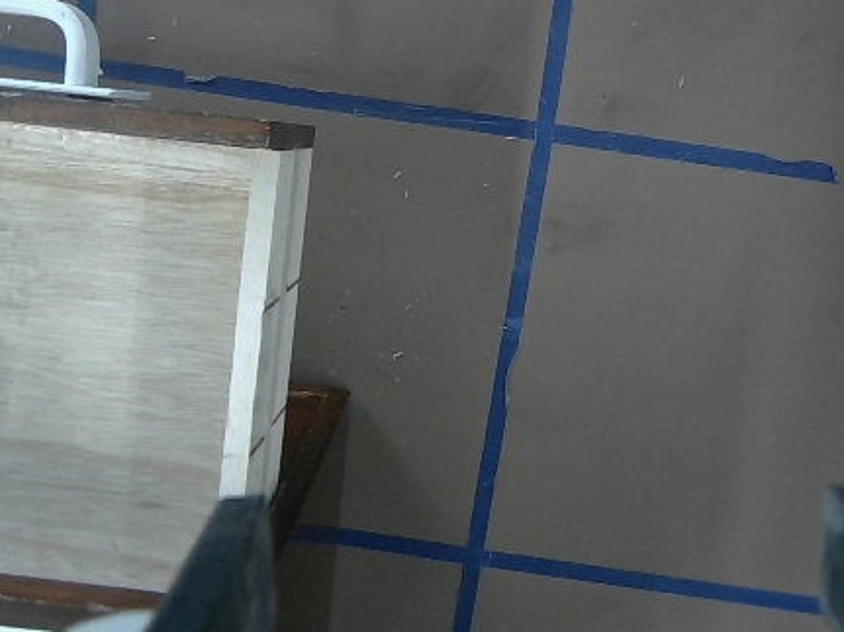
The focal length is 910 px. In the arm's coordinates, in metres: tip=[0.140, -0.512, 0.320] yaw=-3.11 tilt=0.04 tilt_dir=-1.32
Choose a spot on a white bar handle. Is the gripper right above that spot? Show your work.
White bar handle: pixel (73, 24)
Where the gripper would land: (506, 255)
Error right in the image ~ -0.152 m
Error up in the image ~ 0.108 m
Image right, in the arm's axes = (cos(yaw), sin(yaw)) = (cos(-3.11), sin(-3.11)) = (-1.000, -0.032)
Image up, in the arm's axes = (-sin(yaw), cos(yaw)) = (0.032, -1.000)
Move = error right * image right + error up * image up = -0.152 * (-1.000, -0.032) + 0.108 * (0.032, -1.000) = (0.155, -0.103) m
Target = tip + move = (0.140, -0.512) + (0.155, -0.103) = (0.295, -0.615) m
Distance to move = sqrt(0.155**2 + (-0.103)**2) = 0.186 m
Lined up (within 0.02 m)? 0.186 >= 0.02, so no
